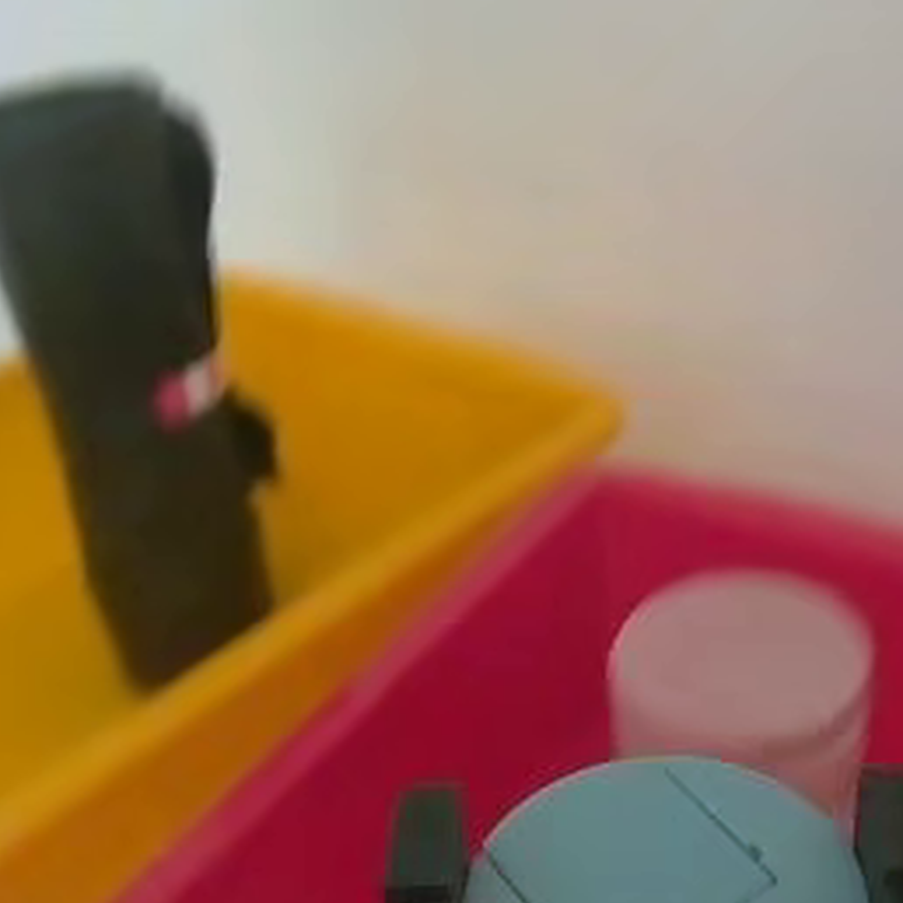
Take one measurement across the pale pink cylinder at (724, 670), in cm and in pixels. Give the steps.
Actual size ≈ 5.0 cm
Opposite edges: (615, 641), (869, 708)
Size in pixels = √((869 − 615)² + (708 − 641)²) = 263 px
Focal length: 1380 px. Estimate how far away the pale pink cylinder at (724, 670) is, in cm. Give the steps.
Distance = focal length × actual size / size in pixels = 1380 × 5.0 / 263 = 26.2 cm
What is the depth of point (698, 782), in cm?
16.8
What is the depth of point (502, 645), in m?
0.317
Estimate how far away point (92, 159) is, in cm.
29.7
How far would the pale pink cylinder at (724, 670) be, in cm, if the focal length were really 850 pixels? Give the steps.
Distance = focal length × actual size / size in pixels = 850 × 5.0 / 263 = 16.2 cm
